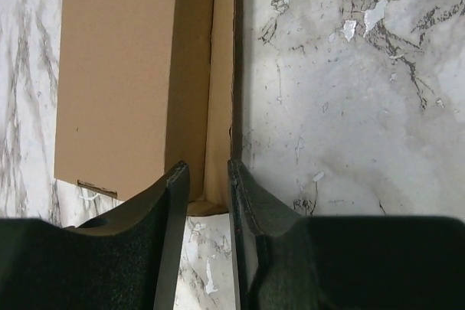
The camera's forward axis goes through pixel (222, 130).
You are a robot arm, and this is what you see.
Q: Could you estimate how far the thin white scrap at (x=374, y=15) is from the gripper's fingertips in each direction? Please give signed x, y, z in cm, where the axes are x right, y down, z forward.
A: [7.1, -6.7, -2.3]
